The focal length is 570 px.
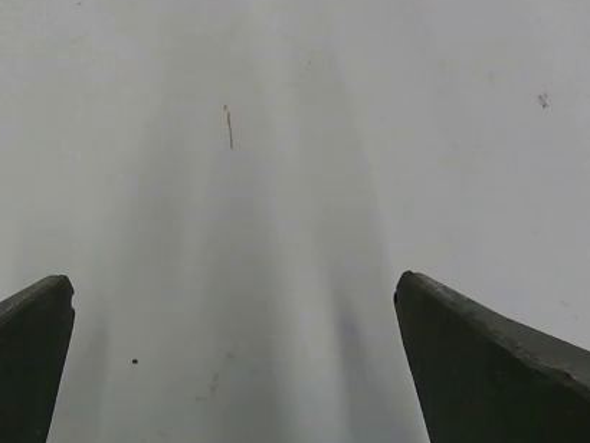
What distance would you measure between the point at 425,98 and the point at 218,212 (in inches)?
4.24

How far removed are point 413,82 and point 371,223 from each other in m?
0.077

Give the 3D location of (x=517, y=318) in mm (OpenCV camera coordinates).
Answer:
(80, 35, 213)

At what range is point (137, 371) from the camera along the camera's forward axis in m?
0.206

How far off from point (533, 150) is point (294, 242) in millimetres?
109

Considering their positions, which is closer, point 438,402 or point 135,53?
point 438,402

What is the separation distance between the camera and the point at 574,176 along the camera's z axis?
0.241 meters

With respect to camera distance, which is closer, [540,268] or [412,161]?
[540,268]

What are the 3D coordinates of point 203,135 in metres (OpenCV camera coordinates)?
(-0.042, -0.039, 0.256)

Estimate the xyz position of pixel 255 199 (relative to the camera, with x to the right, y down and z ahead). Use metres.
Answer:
(-0.017, -0.009, 0.239)

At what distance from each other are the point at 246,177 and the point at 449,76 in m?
0.106

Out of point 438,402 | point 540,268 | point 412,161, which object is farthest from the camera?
point 412,161

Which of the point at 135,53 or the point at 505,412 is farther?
the point at 135,53

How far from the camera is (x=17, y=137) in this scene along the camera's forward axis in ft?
0.854

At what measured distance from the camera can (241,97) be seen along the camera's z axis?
0.266 meters

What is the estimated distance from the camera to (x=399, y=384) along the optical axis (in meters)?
0.202

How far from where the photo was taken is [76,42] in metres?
0.288

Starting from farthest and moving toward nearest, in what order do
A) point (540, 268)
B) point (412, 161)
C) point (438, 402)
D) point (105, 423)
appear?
1. point (412, 161)
2. point (540, 268)
3. point (105, 423)
4. point (438, 402)

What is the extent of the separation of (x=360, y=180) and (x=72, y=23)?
0.182 m

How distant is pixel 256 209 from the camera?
0.237 metres

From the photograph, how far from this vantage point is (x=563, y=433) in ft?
0.257

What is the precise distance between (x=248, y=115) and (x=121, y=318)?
108 mm

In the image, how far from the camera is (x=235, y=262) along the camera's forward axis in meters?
0.225
